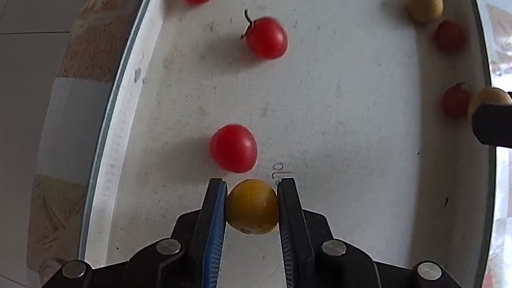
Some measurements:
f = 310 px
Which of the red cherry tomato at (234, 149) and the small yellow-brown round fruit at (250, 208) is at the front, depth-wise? The small yellow-brown round fruit
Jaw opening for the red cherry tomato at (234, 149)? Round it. 2 cm
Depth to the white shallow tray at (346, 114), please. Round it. 17 cm
